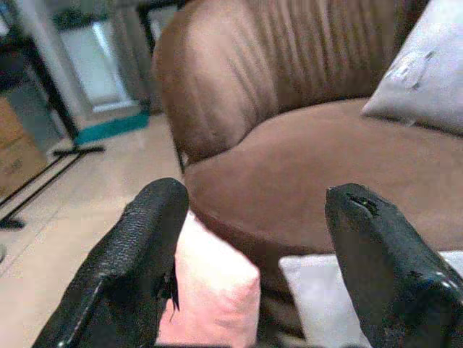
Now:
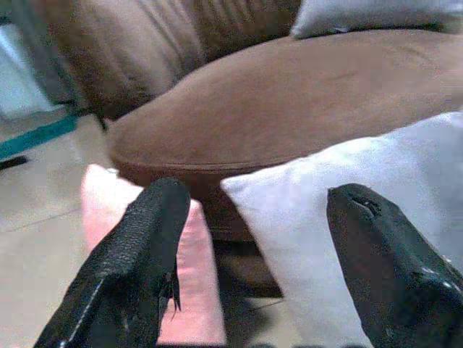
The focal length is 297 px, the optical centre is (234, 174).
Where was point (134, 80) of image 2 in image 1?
[216, 136]
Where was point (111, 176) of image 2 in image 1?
[189, 220]
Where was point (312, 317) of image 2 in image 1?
out of view
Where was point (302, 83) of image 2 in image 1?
[361, 182]
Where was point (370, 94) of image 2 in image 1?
[418, 209]
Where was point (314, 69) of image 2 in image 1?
[374, 169]
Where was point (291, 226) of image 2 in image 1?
[328, 313]
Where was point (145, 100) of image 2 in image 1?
[222, 150]
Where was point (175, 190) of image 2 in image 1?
on the gripper
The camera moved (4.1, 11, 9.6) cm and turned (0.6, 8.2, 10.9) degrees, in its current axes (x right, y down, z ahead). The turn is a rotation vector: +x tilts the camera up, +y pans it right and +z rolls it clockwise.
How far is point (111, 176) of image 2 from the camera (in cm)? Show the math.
In image 1: (189, 220)
Lens distortion: small
Without the rotation = (189, 220) rotated by (-0.6, -8.2, -10.9) degrees = (155, 237)
Parallax in y = 237 - 176 = 61 px
Pixels from centre = 237 - 174 = 63 px
Depth = (focal length × move down - pixels from centre × move ahead) / parallax = (297 × 11 - 63 × 9.6) / 61 = (3267 - 604.8) / 61 = 2662.2 / 61 = 43.6 cm
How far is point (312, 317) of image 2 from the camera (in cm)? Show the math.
In image 1: out of view, so can't triangulate
Estimated depth ≈ 32.8 cm
